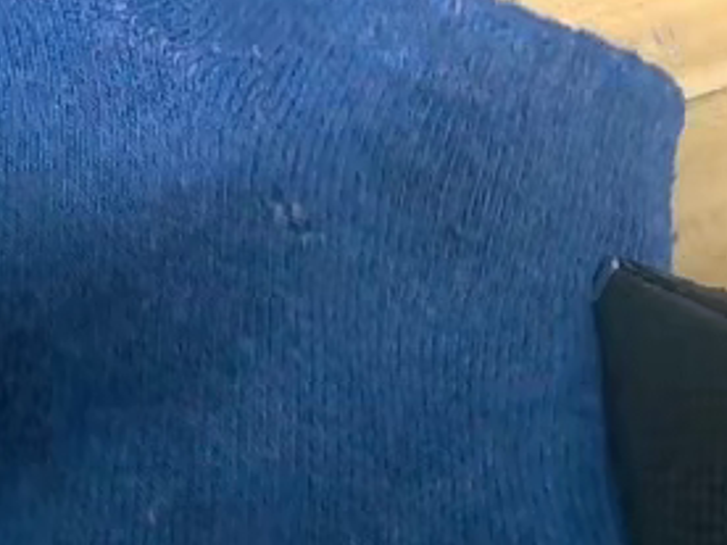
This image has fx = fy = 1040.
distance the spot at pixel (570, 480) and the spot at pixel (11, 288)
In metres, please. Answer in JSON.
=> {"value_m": 0.05}
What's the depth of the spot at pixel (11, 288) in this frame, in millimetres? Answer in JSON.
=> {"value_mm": 95}
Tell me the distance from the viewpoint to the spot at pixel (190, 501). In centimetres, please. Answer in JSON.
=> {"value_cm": 9}
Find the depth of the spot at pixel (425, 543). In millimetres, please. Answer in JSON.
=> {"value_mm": 97}
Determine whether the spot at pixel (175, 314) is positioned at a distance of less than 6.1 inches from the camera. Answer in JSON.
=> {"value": true}
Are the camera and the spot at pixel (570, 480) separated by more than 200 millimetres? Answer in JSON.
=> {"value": false}
